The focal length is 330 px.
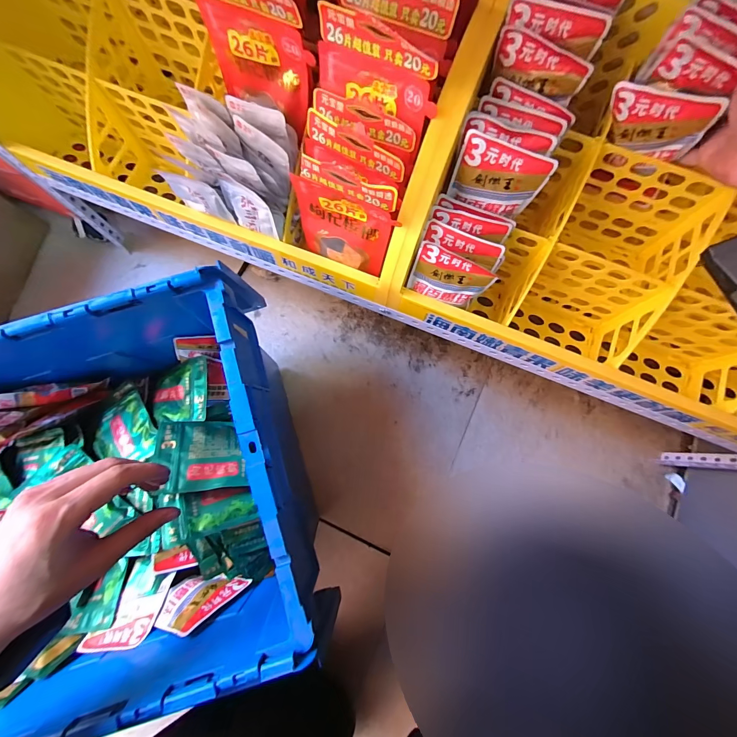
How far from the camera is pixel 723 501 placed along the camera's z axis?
56.3cm

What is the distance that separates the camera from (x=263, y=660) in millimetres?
305

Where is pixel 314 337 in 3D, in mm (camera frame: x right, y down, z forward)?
(-118, -67, 723)

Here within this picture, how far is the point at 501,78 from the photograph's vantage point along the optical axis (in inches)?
14.20

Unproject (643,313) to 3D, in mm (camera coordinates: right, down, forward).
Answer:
(358, -72, 430)

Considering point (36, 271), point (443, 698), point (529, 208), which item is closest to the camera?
point (529, 208)

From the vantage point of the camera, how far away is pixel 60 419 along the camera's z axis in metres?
0.466

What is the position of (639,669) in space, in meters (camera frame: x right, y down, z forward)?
(0.428, 0.475, 0.521)

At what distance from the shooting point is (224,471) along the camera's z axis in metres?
0.434

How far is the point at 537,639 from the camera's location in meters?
0.569

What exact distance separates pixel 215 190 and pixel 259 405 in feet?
0.913

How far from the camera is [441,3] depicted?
1.078 ft

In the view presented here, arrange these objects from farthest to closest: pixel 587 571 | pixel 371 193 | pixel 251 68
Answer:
pixel 587 571
pixel 251 68
pixel 371 193

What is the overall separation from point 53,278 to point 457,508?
1024mm

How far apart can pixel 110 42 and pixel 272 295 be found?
434 mm

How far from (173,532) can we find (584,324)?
2.105 ft

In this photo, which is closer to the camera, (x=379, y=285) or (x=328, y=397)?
(x=379, y=285)

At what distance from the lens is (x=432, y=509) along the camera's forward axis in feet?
2.189

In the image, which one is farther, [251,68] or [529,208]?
[529,208]

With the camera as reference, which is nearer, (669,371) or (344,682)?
(669,371)

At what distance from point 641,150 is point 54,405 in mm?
805

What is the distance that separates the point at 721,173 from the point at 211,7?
1.767ft

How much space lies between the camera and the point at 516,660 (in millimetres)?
554
